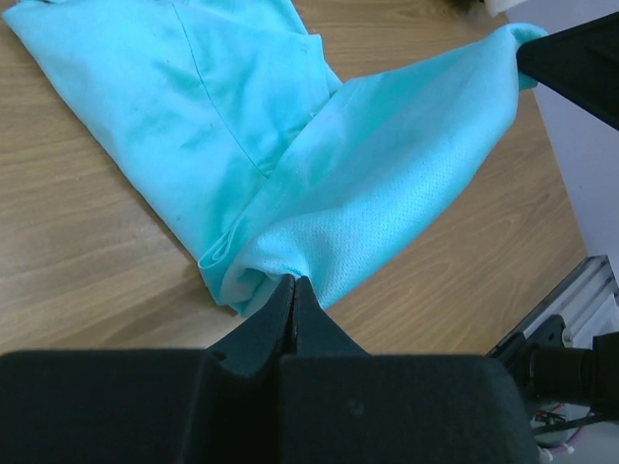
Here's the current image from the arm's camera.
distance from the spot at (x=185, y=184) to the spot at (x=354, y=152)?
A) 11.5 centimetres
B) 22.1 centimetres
A
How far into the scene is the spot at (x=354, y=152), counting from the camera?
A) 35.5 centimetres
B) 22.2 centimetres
B
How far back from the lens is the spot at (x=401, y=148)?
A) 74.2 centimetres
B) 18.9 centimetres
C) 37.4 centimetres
B
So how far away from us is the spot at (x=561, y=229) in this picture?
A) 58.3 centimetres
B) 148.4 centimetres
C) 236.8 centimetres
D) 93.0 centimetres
A
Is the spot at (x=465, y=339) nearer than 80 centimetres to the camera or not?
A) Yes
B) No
A
